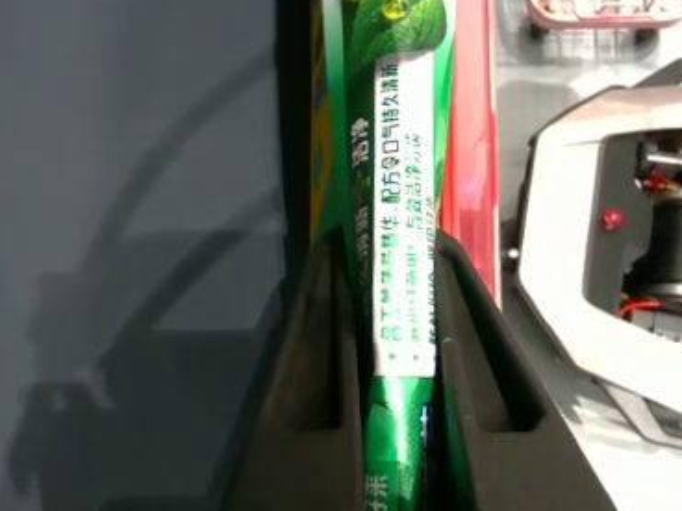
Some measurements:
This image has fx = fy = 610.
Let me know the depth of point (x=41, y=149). I'd say 17.3 cm.
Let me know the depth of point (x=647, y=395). I'd say 78.8 cm.
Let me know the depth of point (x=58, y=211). I'd say 16.8 cm.
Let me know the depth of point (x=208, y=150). I'd say 17.0 cm.
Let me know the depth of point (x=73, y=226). I'd say 16.6 cm.
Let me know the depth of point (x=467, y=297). I'd say 10.4 cm.
